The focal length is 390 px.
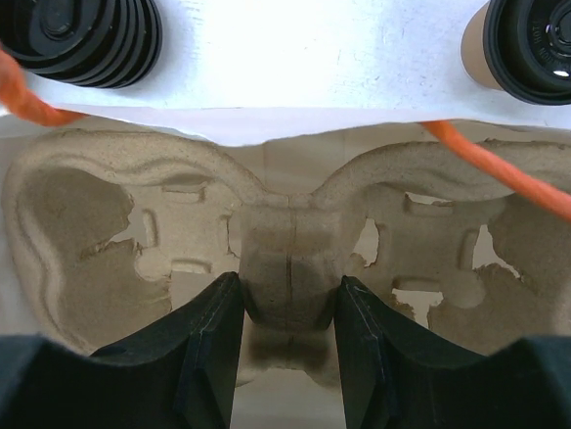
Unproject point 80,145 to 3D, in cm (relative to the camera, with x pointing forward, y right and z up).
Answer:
(12.2, -6.5, 2.2)

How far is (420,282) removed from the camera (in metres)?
0.162

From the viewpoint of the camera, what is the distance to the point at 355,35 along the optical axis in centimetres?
30.6

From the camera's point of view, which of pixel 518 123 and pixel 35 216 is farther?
pixel 518 123

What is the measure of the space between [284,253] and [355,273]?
48 mm

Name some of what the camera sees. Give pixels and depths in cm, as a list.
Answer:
- pulp cup carrier (78, 215): 15.2 cm

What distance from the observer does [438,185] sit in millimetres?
110

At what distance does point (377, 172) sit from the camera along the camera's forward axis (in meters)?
0.110

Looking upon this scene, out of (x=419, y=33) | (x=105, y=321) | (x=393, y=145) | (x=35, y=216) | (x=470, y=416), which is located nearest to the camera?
(x=470, y=416)

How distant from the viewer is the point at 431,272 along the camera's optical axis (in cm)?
16.0

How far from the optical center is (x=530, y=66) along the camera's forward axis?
209 millimetres

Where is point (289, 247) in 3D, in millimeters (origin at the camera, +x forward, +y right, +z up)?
(121, 1, -10)

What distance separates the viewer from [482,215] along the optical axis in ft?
0.490

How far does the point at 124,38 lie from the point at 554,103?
0.907 ft

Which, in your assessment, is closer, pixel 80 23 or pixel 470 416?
pixel 470 416

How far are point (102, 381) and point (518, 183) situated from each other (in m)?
0.110

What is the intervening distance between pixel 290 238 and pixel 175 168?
4.2cm

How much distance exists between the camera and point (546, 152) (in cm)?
10.4
